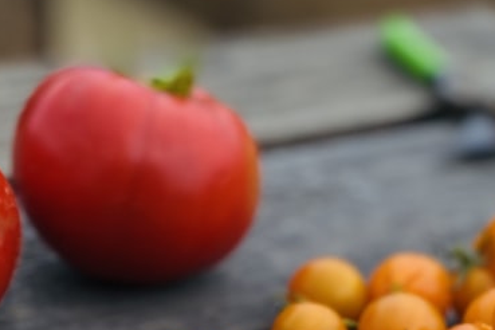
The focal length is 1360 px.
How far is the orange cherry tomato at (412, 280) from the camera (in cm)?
41.8
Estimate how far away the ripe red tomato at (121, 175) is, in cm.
42.7
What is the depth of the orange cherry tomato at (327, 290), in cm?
41.8
